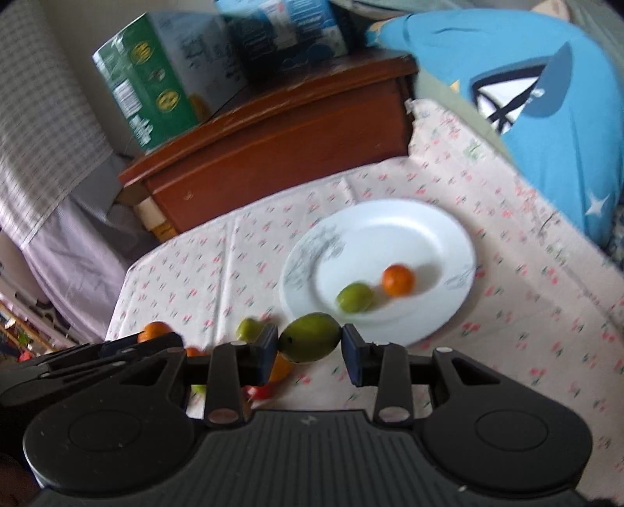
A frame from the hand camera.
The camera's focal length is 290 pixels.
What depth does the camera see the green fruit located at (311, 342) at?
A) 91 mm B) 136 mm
B
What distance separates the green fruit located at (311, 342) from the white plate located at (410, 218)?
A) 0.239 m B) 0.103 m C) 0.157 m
A
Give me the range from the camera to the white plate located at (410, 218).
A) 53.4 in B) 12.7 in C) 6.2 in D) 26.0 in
B
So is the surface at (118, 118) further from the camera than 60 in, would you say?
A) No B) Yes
A
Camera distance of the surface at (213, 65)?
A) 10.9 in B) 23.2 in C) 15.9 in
C
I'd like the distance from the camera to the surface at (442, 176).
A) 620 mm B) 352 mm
B
